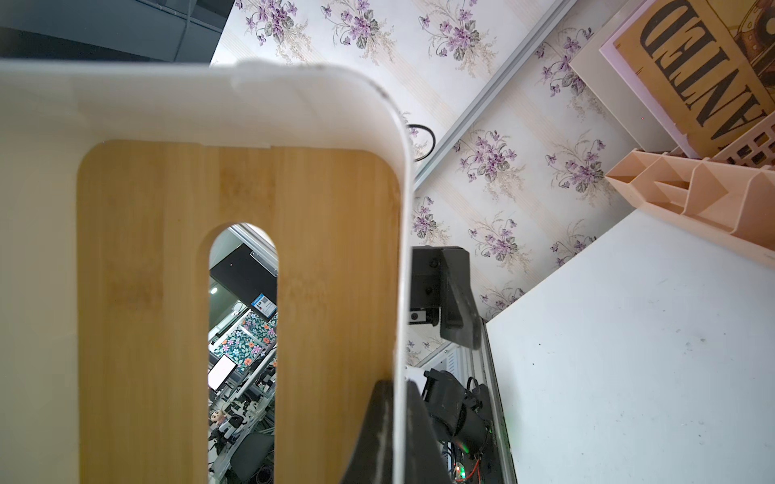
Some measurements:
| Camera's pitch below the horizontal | 7° |
